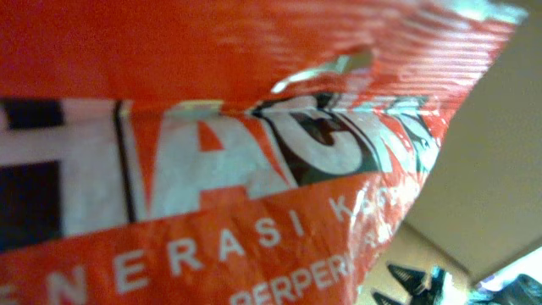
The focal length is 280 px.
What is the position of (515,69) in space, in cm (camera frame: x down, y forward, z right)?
(-20.1, 65.0, 58.1)

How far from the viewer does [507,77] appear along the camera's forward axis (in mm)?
665

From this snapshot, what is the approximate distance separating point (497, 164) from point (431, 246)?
1.379ft

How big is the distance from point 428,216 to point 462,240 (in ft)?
0.402

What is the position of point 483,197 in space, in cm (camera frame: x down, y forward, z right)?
(13.4, 81.4, 63.1)

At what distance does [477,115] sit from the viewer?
28.91 inches

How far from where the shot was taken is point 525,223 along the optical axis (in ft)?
2.542

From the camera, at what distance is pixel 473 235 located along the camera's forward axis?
0.879 meters

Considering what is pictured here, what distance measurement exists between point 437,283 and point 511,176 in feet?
1.413

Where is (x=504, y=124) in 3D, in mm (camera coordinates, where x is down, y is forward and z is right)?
(-75, 706, 603)

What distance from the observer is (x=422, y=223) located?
0.971m

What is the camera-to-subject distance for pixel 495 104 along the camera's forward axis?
2.294 feet

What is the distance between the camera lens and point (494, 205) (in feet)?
2.637

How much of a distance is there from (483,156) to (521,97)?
178mm

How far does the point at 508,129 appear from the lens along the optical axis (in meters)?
0.706

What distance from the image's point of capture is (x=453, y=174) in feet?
2.750
